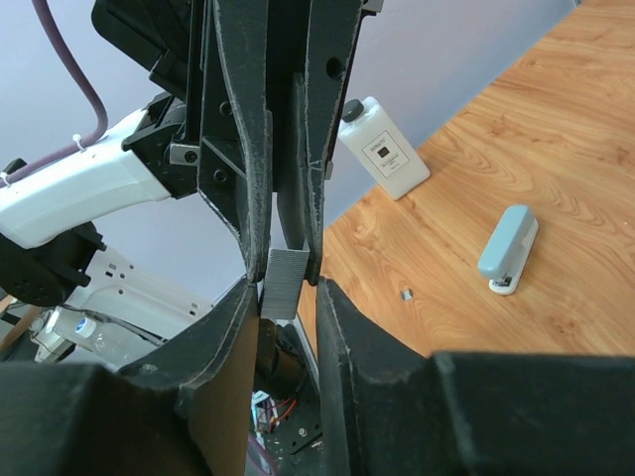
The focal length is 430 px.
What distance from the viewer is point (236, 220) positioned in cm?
17.6

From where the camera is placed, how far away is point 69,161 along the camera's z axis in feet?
1.075

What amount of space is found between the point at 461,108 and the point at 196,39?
2.397ft

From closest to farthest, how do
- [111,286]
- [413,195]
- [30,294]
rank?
[30,294] → [111,286] → [413,195]

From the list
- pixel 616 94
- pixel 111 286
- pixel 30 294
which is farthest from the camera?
pixel 616 94

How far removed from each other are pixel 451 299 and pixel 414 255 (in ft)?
0.336

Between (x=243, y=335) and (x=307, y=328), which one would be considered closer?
(x=243, y=335)

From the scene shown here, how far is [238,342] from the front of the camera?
0.315 ft

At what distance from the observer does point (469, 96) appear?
0.807 m

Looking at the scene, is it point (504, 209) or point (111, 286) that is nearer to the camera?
point (111, 286)

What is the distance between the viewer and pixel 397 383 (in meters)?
0.043

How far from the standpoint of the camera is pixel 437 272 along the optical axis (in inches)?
23.23

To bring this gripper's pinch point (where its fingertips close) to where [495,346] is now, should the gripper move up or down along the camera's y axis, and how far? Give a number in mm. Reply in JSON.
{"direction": "down", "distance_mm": 102}

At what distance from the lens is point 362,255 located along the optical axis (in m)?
0.702

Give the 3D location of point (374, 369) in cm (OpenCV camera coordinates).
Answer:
(0.9, 2.2, 7.1)

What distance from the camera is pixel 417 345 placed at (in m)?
0.543

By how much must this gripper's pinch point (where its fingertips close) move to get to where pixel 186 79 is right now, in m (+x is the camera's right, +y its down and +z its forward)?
(-0.064, -0.116, 0.109)

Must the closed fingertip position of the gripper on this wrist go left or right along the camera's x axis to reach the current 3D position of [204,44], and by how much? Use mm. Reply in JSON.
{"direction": "left", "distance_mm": 28}

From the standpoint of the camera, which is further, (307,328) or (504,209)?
(307,328)

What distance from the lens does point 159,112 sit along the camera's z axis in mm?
308

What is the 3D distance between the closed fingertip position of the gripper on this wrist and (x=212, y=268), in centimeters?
73.6

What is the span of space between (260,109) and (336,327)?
85mm

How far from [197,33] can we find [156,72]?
0.088 meters

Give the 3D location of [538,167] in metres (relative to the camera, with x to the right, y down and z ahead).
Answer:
(0.293, -0.094, 0.587)

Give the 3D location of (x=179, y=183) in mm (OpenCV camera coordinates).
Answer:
(-102, -40, 307)

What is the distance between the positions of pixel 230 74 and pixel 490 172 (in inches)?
22.17

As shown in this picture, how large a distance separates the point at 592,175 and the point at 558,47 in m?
0.284
